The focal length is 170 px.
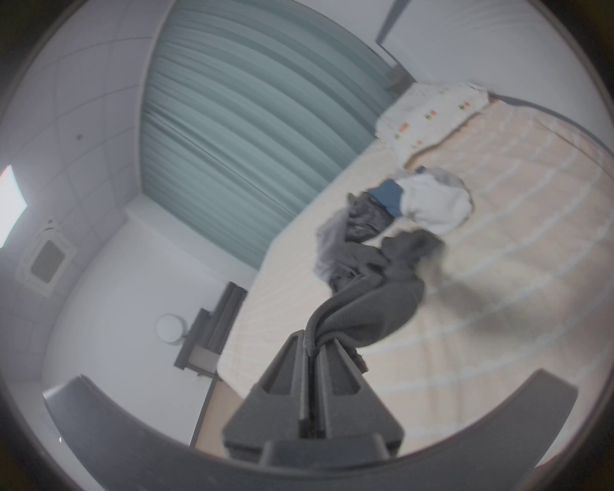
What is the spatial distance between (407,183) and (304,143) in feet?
4.312

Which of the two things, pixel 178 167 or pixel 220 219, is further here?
pixel 220 219

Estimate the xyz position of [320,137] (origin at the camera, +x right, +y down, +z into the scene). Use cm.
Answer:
(12.8, -94.7, 129.6)

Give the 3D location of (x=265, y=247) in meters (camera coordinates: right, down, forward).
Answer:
(-0.635, 0.030, 2.562)

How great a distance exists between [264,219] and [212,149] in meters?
1.063

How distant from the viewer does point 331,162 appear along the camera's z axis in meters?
1.444

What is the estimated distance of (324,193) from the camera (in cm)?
126.1

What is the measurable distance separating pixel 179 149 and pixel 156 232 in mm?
1538

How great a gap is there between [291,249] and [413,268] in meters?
0.903

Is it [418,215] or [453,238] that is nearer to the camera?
[453,238]

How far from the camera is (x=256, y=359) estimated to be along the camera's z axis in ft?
2.102

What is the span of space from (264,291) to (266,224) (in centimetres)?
129.4

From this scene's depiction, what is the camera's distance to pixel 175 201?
2.241m

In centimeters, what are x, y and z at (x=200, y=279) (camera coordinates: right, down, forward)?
(-194.5, 63.4, 270.6)

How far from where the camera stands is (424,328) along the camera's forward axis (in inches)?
9.11

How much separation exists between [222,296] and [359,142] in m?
2.894

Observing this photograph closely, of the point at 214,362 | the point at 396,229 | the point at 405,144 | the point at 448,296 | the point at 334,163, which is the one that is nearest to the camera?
the point at 448,296

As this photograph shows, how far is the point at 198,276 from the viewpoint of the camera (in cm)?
269.9

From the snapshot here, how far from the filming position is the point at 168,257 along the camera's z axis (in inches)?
97.77

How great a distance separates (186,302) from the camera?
94.16 inches

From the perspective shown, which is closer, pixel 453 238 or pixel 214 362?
pixel 453 238

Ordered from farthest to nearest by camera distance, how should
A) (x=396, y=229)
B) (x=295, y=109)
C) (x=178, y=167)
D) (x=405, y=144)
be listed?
(x=178, y=167)
(x=295, y=109)
(x=405, y=144)
(x=396, y=229)

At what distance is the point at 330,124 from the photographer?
1199 millimetres
